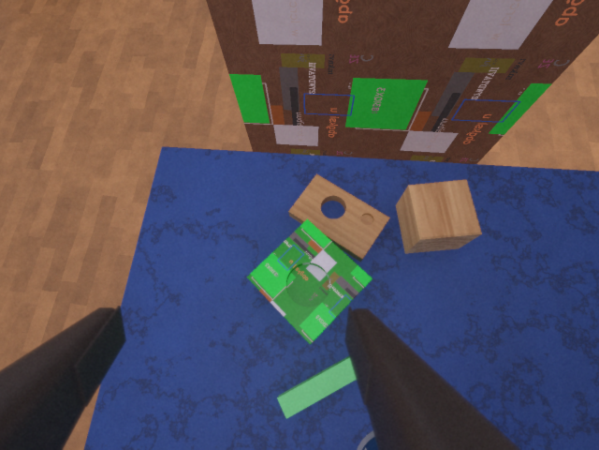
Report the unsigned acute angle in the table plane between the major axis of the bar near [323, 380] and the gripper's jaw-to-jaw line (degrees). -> 27°
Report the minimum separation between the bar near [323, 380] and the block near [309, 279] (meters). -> 0.025 metres
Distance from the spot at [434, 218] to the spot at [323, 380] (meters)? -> 0.167 metres
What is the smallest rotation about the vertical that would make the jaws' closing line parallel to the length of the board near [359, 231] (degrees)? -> 36°
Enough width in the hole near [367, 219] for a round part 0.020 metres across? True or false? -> false
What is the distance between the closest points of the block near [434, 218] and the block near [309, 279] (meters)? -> 0.053 metres
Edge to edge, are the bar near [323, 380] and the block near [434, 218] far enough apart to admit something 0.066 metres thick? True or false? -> true
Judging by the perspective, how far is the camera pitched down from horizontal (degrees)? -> 71°
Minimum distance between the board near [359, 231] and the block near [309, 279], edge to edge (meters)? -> 0.006 metres
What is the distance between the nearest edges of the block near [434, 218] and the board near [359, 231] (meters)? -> 0.011 metres
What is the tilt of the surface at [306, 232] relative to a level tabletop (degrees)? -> 0°
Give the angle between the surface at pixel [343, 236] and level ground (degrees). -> 0°
